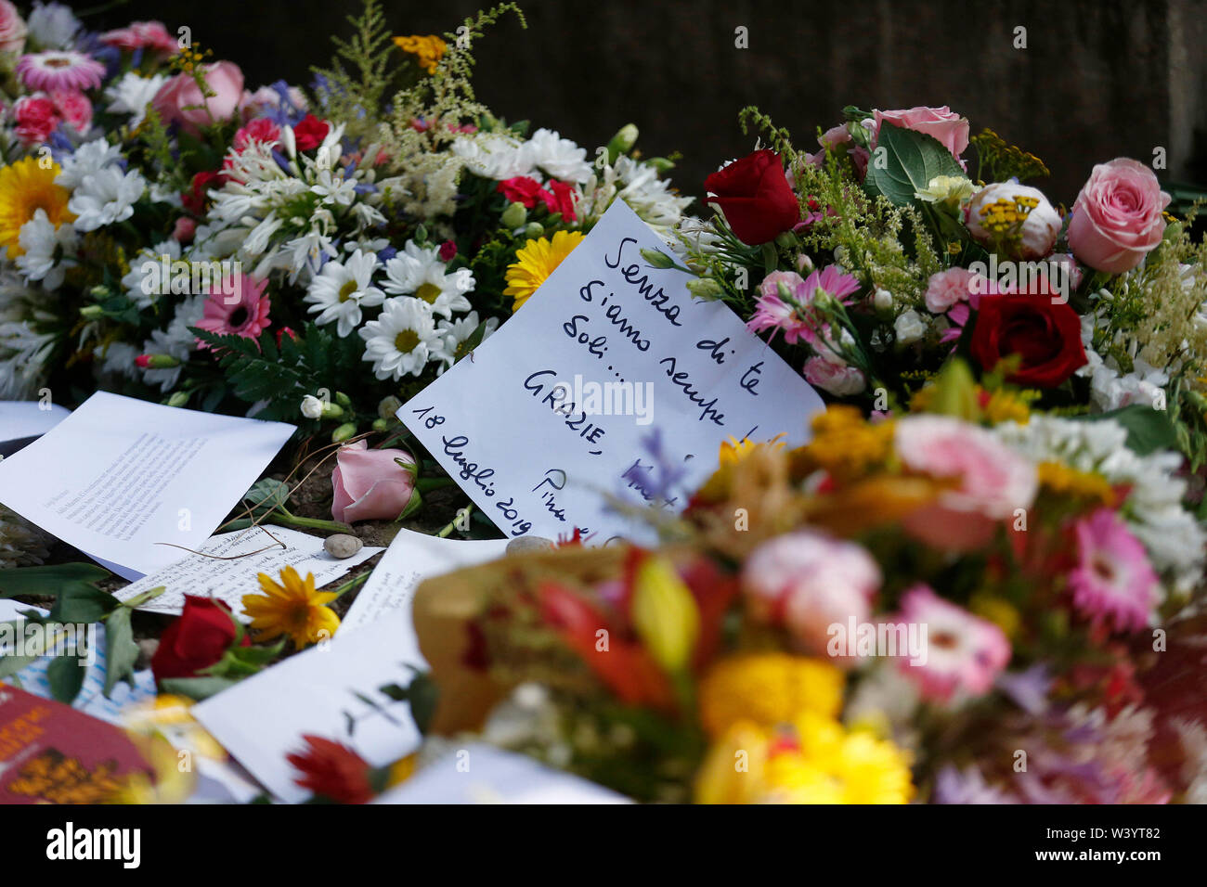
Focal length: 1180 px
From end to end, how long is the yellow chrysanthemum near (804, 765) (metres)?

0.069 m.

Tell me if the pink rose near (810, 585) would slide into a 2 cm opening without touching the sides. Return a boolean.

False

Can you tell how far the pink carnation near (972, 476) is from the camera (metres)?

0.427 m.

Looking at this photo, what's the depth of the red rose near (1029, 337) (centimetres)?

70.7 cm.

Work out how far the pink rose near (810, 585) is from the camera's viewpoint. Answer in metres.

0.398 m.

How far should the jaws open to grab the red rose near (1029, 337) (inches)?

2.3 in.

